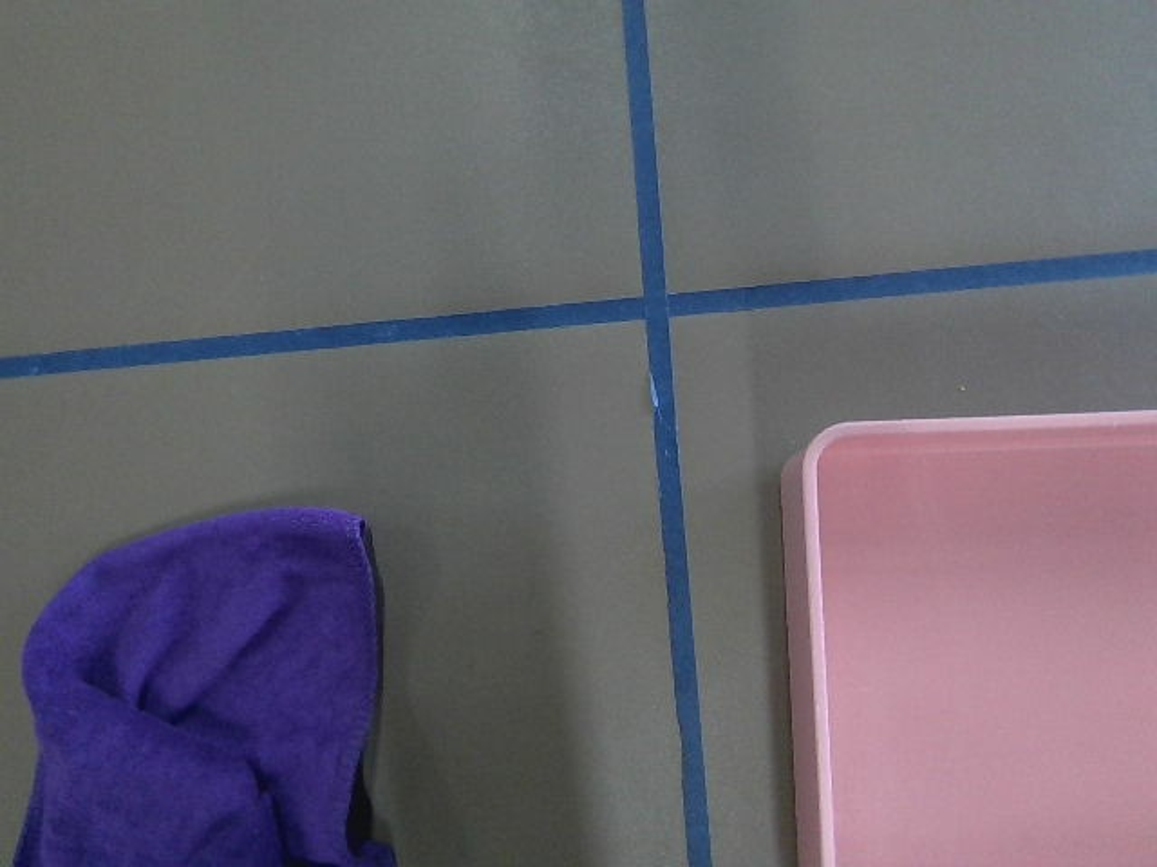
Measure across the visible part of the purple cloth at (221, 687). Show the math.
Physical size ≈ 15.0 cm
Edges: (26, 687), (378, 687)
Apparent size = 378 − 26 = 352 px
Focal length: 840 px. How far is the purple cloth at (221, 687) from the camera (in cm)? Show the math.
Distance from the camera = focal length × physical size ÷ apparent size = 840 × 15.0 ÷ 352 = 35.8 cm
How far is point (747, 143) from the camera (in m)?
0.367
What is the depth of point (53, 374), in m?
0.390
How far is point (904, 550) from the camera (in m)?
0.356
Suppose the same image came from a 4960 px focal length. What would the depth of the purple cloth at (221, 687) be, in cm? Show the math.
Distance from the camera = focal length × physical size ÷ apparent size = 4960 × 15.0 ÷ 352 = 211.4 cm
